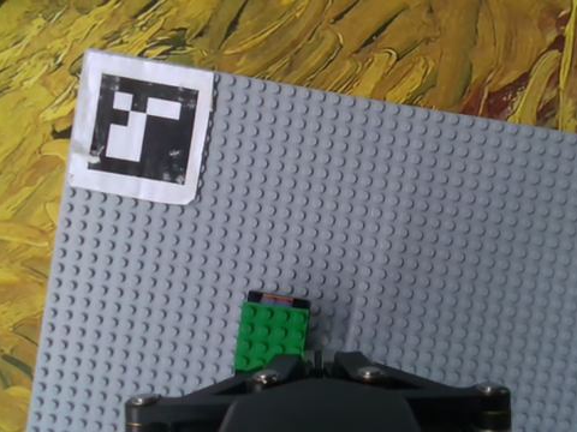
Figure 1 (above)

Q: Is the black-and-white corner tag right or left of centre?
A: left
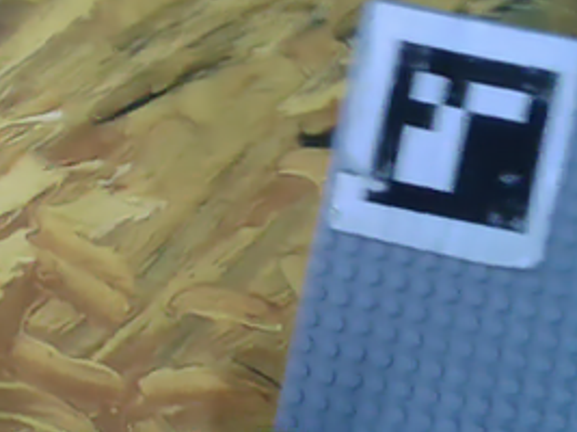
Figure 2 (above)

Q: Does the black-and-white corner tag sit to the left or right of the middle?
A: right
